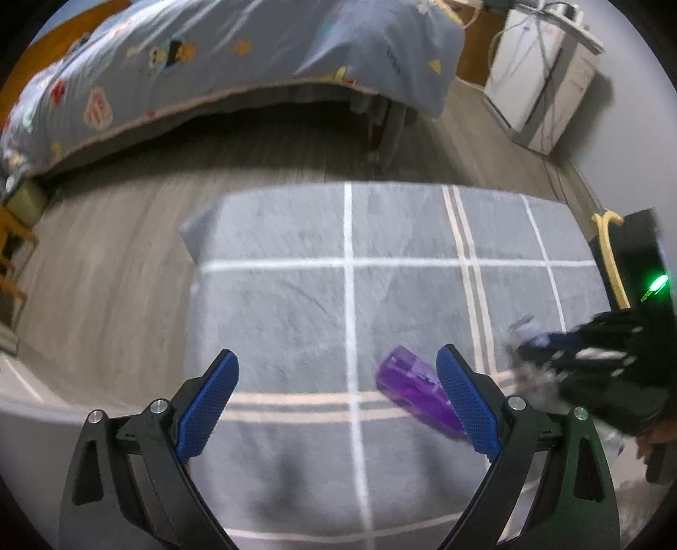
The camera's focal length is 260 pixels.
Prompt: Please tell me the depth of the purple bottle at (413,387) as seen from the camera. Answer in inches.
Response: 7.0 inches

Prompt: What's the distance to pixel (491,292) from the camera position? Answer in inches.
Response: 9.0 inches

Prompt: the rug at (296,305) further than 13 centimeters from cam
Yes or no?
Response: yes

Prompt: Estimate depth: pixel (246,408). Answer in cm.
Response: 17.7 centimeters

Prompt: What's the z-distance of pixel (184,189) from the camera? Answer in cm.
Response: 57.4 centimeters

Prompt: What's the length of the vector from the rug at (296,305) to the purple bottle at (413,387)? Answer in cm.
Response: 11.6 centimeters

